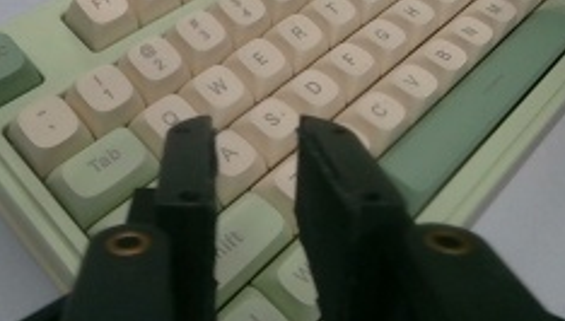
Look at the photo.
what is distance between pixel <172, 179> and pixel <339, 27>
[A] 12.2 cm [B] 33.7 cm [C] 20.2 cm [D] 7.3 cm
[A]
what is distance between pixel <143, 252> and pixel <464, 218>
[A] 2.9 cm [B] 4.6 cm [C] 11.8 cm [D] 7.4 cm
[C]
what is distance between pixel <22, 266> and pixel <261, 165>
[A] 5.1 cm [B] 7.6 cm [C] 11.3 cm [D] 16.8 cm
[B]
Depth of pixel <172, 179> from the viewer?
[A] 0.8 cm [B] 1.7 cm [C] 3.7 cm [D] 8.0 cm
[D]
From where this photo was taken, how far away is pixel <143, 252>?
[A] 13.0 cm [B] 7.0 cm
[B]
Give the depth of pixel <464, 218> relative to the camera.
[A] 16.4 cm [B] 7.8 cm [C] 3.7 cm [D] 34.6 cm
[A]
In this picture, how far from the camera is pixel <261, 165>?
[A] 15.1 cm [B] 30.7 cm
[A]
